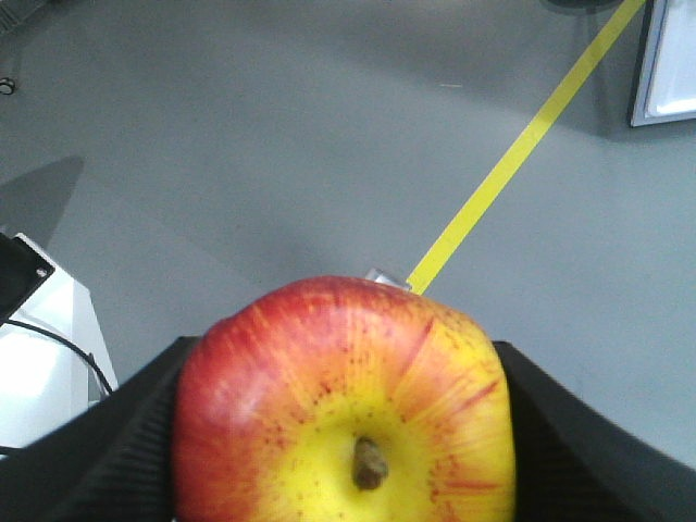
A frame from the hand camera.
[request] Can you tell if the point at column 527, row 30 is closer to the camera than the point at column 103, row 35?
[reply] Yep.
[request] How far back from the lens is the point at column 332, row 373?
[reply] About 0.09 m from the camera.
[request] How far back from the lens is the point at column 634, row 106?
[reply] 1.24 m or so.
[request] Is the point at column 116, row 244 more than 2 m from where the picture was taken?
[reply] Nope.
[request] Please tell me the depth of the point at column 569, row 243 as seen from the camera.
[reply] It's roughly 1.22 m from the lens.
